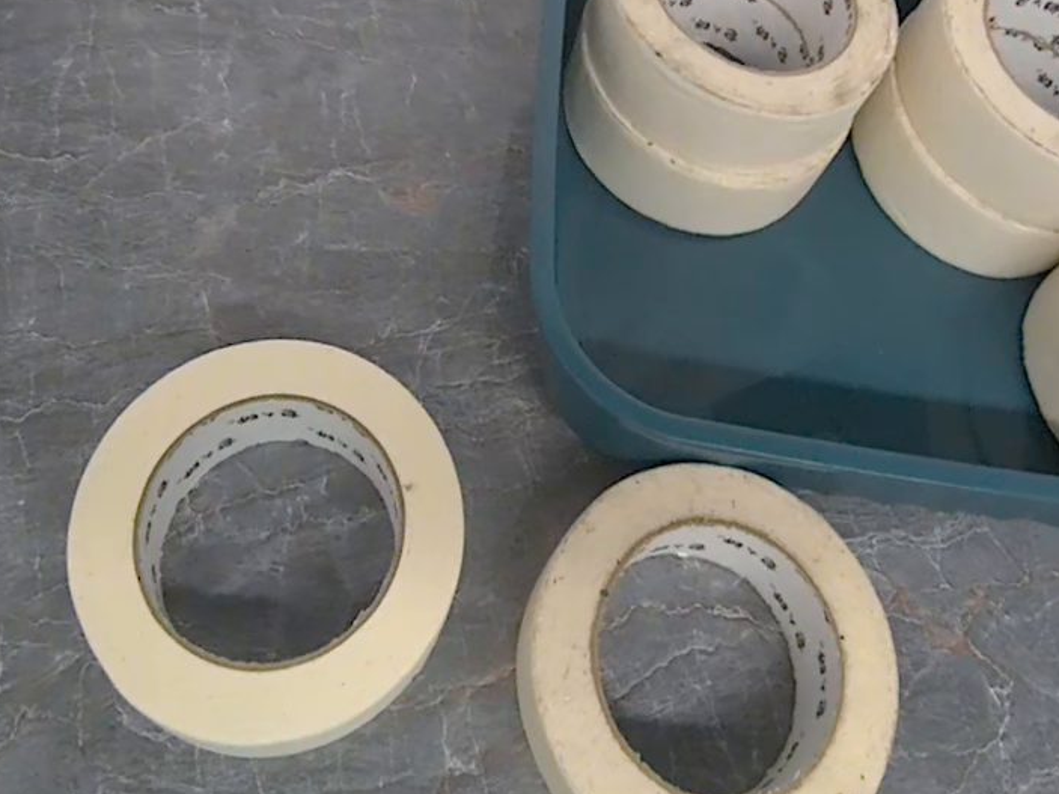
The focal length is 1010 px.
Along the viewing direction, how far away is the tray? Tell me briefly. Approximately 39.9 cm.
open gripper how much for the roll @ (282, 390)? Tell me briefly. 11.5 cm, roughly.
In this picture, how far from the camera is the roll @ (282, 390)? Tell me briefly. 32.4 cm or so.
How far from the tray @ (794, 353) is the roll @ (282, 390)? Answer in a sentence. I get 19.9 cm.
